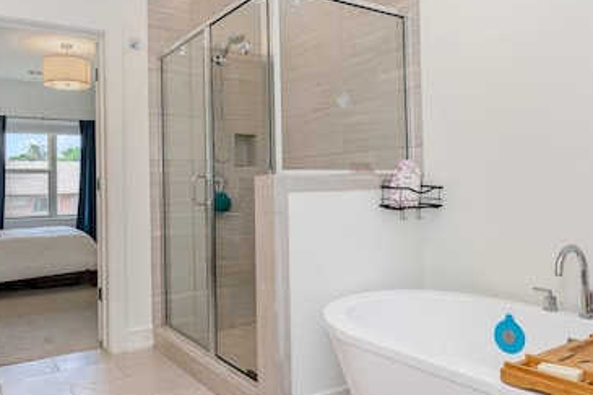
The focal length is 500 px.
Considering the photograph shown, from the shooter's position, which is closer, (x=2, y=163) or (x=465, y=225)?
(x=465, y=225)

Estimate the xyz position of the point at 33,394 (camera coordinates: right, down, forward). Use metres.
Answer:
(-1.38, 1.03, 2.65)

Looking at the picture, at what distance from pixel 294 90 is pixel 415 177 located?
0.74 metres

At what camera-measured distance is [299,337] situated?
222 cm

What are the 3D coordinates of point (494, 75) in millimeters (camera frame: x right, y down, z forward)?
(902, -562, 2306)

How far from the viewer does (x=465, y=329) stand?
7.42 ft

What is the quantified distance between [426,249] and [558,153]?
0.83 metres

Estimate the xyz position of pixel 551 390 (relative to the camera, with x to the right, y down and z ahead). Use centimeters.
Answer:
(61, 46, 126)

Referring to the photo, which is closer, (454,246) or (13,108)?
(454,246)

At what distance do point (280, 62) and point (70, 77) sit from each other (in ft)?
9.67

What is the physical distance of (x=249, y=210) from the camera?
2.55 metres

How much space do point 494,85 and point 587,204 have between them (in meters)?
0.65

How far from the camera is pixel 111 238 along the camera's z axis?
327 centimetres

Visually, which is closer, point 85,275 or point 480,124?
point 480,124

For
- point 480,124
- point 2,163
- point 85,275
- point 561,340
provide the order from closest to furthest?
point 561,340 → point 480,124 → point 85,275 → point 2,163

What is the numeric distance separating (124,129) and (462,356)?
2.42 metres

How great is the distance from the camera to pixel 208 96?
2983mm

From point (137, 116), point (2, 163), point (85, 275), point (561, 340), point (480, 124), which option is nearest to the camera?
point (561, 340)

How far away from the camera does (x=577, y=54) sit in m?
2.01

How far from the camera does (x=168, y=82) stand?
3.38 m

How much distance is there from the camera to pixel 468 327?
7.39ft

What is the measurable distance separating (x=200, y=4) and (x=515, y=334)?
2.94m

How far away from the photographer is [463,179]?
2.48 metres
